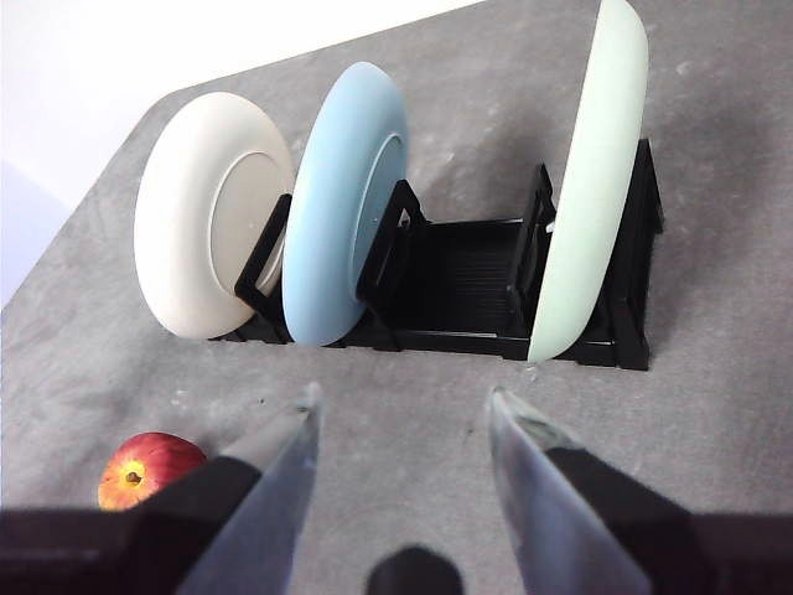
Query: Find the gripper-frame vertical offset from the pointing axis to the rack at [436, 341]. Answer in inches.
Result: It's 4.1 inches down.
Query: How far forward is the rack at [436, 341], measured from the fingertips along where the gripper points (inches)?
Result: 9.9 inches more.
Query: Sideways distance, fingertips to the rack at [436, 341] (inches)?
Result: 0.9 inches to the right, more or less.
